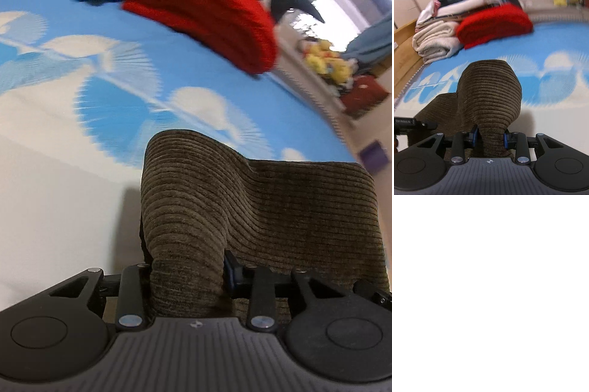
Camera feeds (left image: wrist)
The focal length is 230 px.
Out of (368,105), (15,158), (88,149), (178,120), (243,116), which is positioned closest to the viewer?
(15,158)

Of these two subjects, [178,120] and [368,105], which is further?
[368,105]

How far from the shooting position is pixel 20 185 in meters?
0.19

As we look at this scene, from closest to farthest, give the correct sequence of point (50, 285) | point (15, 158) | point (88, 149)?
1. point (50, 285)
2. point (15, 158)
3. point (88, 149)

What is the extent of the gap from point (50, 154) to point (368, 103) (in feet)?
5.82

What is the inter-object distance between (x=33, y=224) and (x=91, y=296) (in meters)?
0.18

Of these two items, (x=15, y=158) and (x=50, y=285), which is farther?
(x=15, y=158)

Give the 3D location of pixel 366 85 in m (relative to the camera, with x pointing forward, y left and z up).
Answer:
(1.143, -1.251, 0.831)

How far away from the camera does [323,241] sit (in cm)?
17.9

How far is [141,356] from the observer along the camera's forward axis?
0.05 metres

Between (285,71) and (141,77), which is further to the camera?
(285,71)

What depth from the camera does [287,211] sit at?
18.8 centimetres

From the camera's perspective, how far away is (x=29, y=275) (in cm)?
16.4

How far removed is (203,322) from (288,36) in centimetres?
167.6

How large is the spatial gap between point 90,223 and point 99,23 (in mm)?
555

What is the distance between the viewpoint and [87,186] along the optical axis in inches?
9.62

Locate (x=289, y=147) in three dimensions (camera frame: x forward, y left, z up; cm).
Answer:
(61.6, -27.7, 14.6)

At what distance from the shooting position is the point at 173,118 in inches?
15.31

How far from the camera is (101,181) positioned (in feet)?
0.85

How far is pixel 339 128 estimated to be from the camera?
131.3 cm

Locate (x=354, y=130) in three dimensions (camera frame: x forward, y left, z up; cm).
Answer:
(138.6, -123.9, 52.3)

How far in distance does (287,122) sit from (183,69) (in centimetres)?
41.9

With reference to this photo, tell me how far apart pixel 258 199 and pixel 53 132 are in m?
0.26
